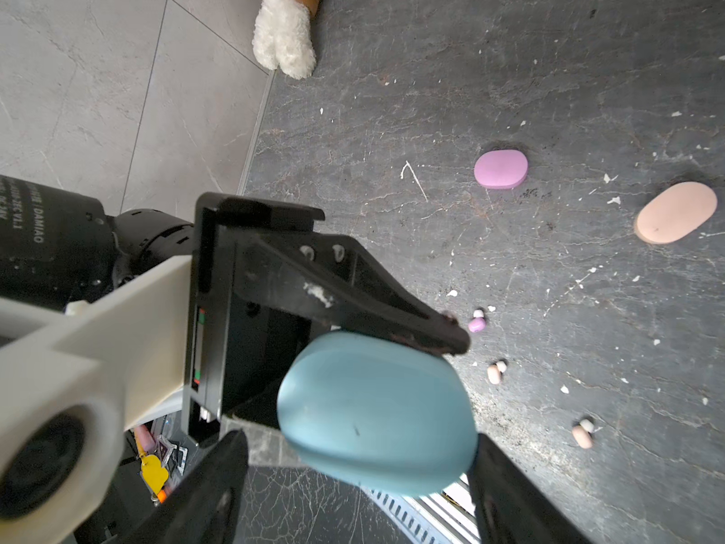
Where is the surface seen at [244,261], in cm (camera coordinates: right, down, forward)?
(-4.2, -0.3, 10.6)

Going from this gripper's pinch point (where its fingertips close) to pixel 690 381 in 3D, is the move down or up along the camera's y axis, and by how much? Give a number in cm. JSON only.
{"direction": "down", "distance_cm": 4.9}

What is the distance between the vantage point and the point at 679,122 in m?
0.31

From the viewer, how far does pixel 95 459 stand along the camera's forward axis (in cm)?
7.0

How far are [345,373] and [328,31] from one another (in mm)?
621

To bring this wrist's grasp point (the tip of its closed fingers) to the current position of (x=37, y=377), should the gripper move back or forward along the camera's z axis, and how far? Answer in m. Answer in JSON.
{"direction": "back", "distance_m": 0.036}

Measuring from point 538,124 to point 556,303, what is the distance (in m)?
0.20

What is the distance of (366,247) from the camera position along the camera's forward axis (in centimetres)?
48.7

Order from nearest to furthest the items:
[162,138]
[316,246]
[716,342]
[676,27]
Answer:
[316,246] → [716,342] → [676,27] → [162,138]

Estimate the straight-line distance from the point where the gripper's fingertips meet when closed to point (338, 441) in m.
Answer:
0.01

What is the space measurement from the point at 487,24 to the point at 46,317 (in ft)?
1.70

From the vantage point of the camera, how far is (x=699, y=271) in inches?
11.82

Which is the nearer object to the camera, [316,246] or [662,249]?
[316,246]

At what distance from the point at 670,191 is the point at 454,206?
0.691 feet

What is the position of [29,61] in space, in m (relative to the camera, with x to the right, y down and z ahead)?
(-0.454, -0.268, 0.411)

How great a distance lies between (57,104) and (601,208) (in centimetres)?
74.3

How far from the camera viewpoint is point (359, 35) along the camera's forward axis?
1.659 ft

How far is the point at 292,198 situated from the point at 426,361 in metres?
0.53

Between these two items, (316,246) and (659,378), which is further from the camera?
(659,378)

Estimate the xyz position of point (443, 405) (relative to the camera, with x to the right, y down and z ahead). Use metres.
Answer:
(0.023, 0.035, 0.085)

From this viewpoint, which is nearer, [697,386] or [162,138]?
[697,386]

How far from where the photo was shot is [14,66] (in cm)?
40.2

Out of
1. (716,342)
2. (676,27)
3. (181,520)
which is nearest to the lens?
(181,520)

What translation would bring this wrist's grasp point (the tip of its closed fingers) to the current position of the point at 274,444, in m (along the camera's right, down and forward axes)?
(-0.031, 0.007, 0.014)

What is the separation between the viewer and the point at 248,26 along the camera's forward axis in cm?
61.4

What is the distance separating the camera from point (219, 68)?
0.60 metres

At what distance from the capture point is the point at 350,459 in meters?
0.09
